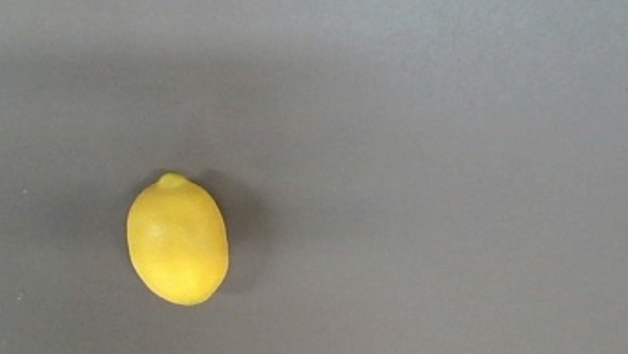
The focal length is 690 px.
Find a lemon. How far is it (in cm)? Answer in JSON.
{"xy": [176, 227], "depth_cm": 44.0}
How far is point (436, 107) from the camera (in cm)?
47.5
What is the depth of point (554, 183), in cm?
48.9
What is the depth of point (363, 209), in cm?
49.6
